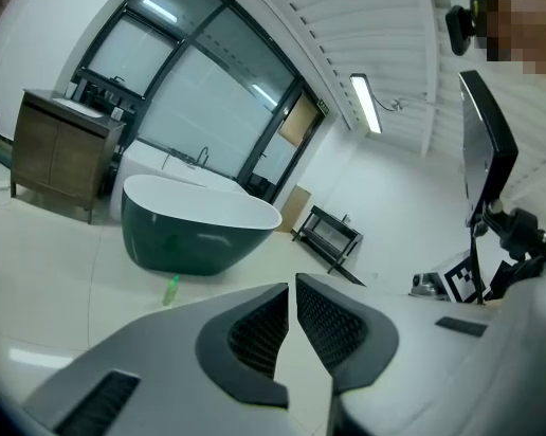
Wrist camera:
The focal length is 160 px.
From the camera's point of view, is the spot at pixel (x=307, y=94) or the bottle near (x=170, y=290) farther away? The spot at pixel (x=307, y=94) lies farther out.
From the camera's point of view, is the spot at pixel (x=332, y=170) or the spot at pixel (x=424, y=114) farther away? The spot at pixel (x=332, y=170) lies farther out.
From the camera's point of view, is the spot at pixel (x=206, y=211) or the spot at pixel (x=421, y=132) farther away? The spot at pixel (x=421, y=132) lies farther out.
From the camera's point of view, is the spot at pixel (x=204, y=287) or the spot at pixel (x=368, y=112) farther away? The spot at pixel (x=368, y=112) lies farther out.
